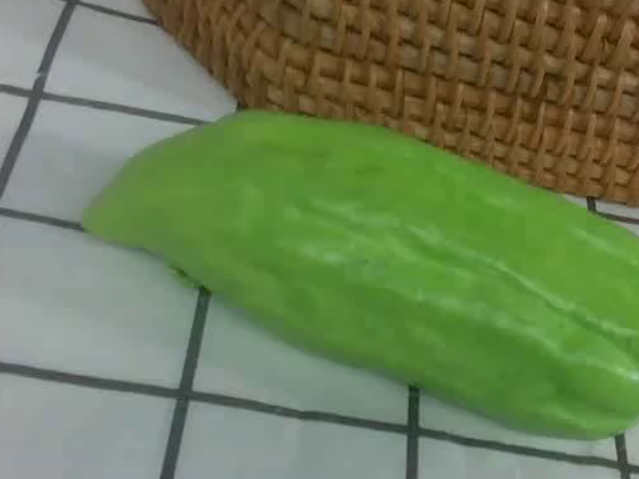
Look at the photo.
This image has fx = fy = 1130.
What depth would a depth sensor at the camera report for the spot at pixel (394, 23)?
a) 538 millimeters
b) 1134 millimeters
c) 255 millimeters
c

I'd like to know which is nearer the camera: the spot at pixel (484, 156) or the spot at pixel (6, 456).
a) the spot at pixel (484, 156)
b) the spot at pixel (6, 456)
b

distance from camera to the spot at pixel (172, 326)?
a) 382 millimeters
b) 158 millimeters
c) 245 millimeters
c

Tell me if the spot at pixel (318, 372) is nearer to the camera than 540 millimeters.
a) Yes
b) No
a

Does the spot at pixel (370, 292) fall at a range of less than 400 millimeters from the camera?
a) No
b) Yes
b

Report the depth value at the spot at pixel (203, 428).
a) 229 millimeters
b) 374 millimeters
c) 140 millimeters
a

